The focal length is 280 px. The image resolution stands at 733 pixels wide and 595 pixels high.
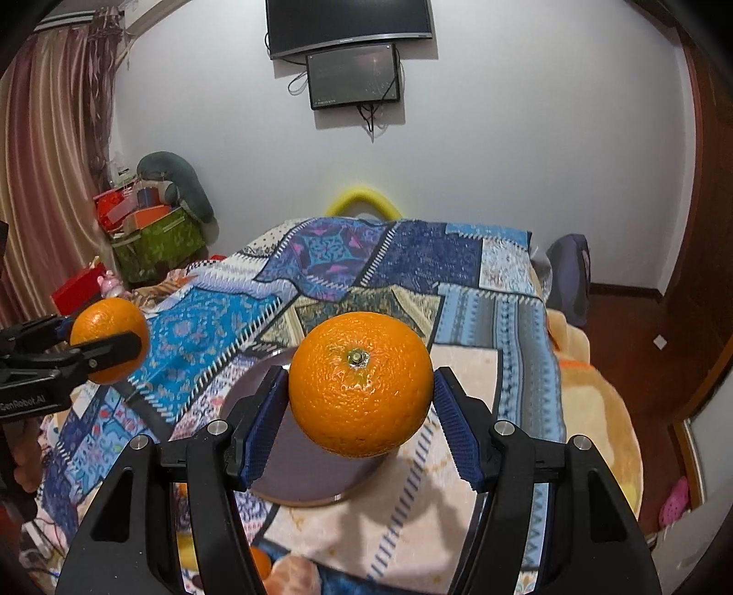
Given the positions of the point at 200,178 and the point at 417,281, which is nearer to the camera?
the point at 417,281

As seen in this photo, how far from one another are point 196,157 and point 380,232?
1.354 meters

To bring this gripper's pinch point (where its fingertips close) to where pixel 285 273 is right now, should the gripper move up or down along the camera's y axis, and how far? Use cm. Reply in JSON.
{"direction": "up", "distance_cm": 9.0}

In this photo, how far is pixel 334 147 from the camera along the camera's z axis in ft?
3.835

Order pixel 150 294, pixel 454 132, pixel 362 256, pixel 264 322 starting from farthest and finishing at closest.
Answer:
pixel 454 132
pixel 150 294
pixel 362 256
pixel 264 322

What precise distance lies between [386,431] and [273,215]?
1.503 m

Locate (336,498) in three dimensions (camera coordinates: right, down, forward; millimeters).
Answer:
(-18, 160, 193)

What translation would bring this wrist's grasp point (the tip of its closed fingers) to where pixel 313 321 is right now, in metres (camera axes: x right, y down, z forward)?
(-0.068, -0.010, 0.296)

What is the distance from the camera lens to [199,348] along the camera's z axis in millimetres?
366

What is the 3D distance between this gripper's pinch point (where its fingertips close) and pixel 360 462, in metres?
0.144

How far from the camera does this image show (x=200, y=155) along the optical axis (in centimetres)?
126.1

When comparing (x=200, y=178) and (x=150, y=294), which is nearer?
(x=150, y=294)

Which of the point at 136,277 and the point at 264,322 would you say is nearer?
the point at 264,322

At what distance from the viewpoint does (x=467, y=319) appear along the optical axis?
40.3 centimetres

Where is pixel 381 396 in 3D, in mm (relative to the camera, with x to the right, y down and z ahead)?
(8, 31, 92)

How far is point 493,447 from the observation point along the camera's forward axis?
67mm

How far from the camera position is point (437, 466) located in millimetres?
227

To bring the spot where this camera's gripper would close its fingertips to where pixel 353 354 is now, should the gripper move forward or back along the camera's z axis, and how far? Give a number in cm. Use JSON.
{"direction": "back", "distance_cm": 2.8}

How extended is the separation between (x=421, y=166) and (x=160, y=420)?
1.284 metres

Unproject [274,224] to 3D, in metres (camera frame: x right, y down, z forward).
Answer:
(-0.455, -0.428, 1.458)

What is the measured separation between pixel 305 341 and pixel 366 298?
35.2 cm

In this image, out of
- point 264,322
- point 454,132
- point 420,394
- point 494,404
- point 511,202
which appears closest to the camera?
point 420,394

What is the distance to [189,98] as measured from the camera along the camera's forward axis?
105.9 centimetres

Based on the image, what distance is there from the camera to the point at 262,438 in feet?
0.258

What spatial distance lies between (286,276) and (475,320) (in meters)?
0.322

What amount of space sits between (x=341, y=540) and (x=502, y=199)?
138.4cm

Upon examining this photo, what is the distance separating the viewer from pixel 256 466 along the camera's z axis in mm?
69
